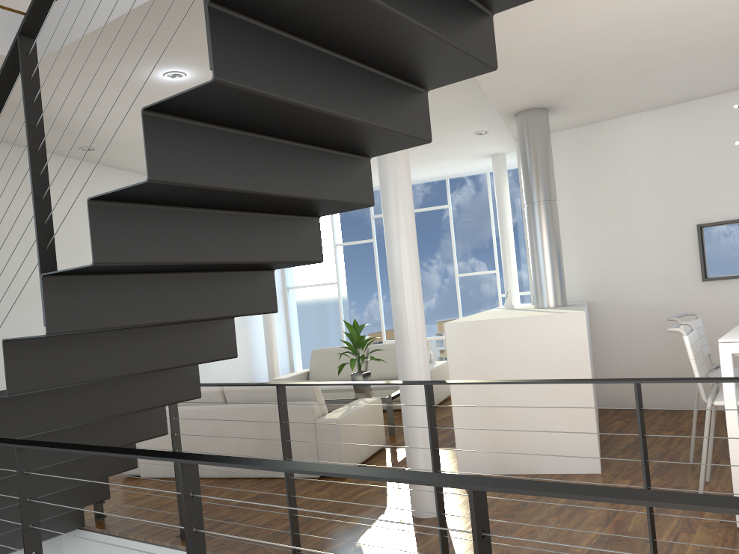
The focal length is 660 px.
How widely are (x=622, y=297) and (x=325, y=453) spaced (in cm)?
264

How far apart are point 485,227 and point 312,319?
2.55 metres

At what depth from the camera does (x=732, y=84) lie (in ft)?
14.5

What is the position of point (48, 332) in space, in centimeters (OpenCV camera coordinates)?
(-87, 15, 180)

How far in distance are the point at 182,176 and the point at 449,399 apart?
502 centimetres

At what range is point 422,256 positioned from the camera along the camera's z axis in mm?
8290

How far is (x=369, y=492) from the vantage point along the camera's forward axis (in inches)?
136

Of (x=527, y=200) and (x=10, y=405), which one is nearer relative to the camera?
(x=10, y=405)

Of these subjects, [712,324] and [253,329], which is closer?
[712,324]

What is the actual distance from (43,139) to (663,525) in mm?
2600

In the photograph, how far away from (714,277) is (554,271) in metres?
1.24

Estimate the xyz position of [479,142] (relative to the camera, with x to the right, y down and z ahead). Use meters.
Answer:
(1.05, -1.28, 6.34)

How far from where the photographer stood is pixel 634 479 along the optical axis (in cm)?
325

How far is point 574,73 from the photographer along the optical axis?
387 cm

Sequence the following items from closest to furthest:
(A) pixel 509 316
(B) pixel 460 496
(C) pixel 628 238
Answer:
(B) pixel 460 496
(A) pixel 509 316
(C) pixel 628 238

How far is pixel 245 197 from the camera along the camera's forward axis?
1.85m

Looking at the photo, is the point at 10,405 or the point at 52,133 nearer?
the point at 10,405

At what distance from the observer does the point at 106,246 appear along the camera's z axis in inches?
66.7

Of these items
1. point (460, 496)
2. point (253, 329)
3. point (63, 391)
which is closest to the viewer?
point (63, 391)

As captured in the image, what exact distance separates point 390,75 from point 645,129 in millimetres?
3597

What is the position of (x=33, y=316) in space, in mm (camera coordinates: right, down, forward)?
(-2487, 294, 4888)

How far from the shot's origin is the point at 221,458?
4.48ft

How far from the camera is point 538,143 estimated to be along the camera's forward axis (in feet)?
14.8
